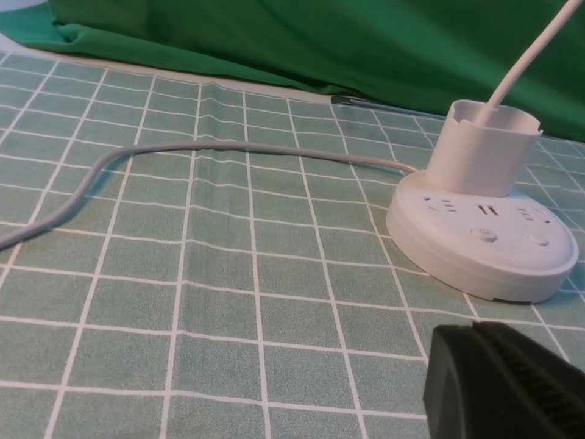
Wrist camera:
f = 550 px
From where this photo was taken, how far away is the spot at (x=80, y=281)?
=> approx. 12.6 inches
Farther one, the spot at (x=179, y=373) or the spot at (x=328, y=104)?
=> the spot at (x=328, y=104)
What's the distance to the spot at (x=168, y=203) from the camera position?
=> approx. 15.9 inches
